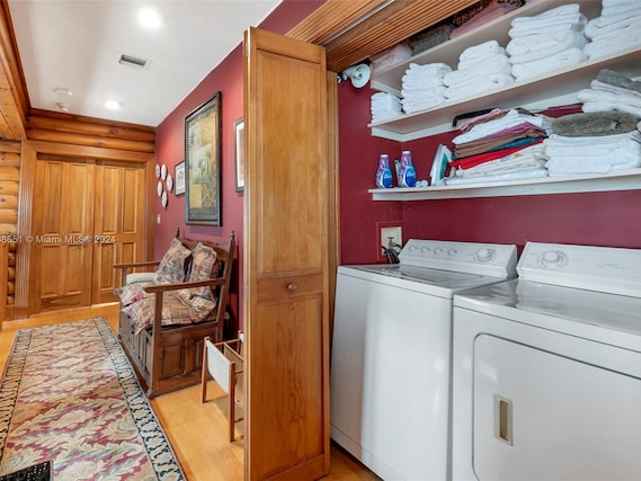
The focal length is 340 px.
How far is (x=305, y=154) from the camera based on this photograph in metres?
1.50

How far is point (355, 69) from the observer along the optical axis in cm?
182

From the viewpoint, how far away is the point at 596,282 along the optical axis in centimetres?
122

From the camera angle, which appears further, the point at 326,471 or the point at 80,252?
the point at 80,252

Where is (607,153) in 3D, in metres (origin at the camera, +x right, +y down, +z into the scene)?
(1.02, -0.31, 1.16)

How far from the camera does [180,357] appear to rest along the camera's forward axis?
241cm

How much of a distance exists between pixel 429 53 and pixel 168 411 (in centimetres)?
253

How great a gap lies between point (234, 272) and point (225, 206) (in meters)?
0.57

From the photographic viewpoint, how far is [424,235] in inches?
82.0

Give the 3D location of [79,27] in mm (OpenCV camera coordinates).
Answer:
(-1637, -1449, 2346)

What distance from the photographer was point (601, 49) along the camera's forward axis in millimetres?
1165

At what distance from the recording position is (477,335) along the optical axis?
3.56 feet

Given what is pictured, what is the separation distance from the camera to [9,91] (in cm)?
278

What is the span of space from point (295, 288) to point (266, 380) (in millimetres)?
391

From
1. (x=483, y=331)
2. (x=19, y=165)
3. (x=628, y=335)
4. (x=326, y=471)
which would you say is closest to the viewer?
(x=628, y=335)

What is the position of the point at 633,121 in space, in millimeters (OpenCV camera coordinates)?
(1071, -408, 1109)

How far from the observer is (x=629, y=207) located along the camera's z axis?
4.29 ft

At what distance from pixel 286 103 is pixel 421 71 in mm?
770

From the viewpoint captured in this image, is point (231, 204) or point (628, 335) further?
point (231, 204)

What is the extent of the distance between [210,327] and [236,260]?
0.53 meters

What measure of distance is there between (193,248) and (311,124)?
2183 mm

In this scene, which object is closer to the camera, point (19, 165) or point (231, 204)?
point (231, 204)

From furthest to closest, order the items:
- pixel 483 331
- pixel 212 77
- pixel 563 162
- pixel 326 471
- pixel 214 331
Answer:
1. pixel 212 77
2. pixel 214 331
3. pixel 326 471
4. pixel 563 162
5. pixel 483 331
